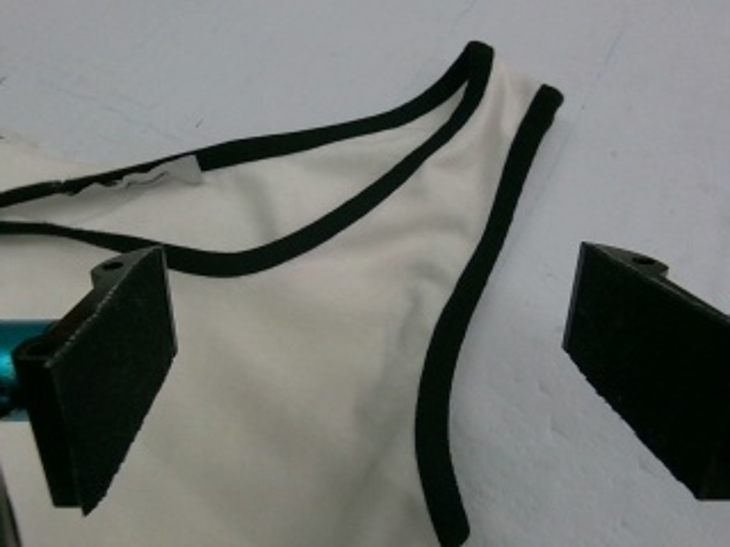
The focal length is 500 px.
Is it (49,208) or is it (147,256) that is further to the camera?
(49,208)

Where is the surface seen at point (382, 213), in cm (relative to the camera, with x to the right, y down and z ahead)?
(0.6, -2.3, 19.4)

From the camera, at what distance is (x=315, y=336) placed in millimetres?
168

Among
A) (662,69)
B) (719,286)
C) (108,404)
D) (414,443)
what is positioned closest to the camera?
(108,404)

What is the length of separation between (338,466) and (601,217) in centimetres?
12.9

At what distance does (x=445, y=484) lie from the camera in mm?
142

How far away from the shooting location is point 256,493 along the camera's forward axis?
0.143 meters

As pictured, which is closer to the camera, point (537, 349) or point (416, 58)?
point (537, 349)

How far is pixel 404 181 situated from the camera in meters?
0.201

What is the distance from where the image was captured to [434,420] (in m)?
0.151

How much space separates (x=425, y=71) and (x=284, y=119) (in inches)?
2.78

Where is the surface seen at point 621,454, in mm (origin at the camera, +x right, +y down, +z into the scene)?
(73, 52, 147)

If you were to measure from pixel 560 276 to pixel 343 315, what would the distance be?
0.076 metres

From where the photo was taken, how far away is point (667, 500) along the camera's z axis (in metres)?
0.142

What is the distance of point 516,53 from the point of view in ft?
0.782

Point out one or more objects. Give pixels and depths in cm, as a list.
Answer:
- small white label (169,172): 20.9 cm

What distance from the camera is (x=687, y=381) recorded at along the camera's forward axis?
0.080m

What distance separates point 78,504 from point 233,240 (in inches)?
5.17
